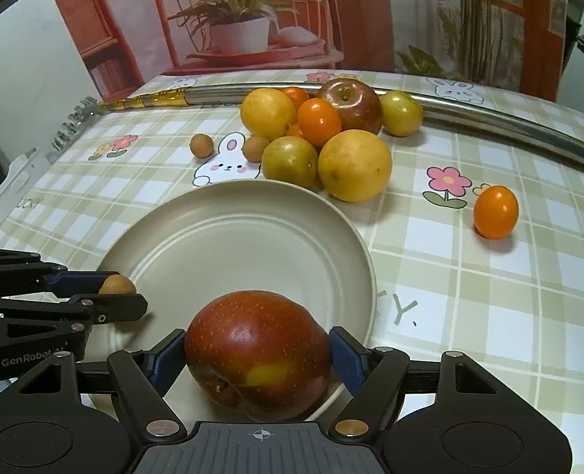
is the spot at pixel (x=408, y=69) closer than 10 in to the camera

Nope

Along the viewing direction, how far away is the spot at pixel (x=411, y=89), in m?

0.381

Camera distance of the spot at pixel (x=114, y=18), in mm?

594

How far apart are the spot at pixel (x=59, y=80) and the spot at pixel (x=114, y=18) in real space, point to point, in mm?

659

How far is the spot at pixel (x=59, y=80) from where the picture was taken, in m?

0.977

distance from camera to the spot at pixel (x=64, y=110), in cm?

106.8

